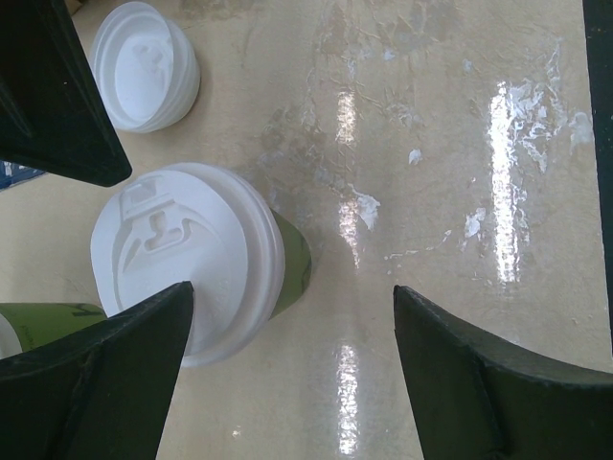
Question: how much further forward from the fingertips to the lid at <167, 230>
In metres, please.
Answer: 0.024m

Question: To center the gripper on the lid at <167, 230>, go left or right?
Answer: Left

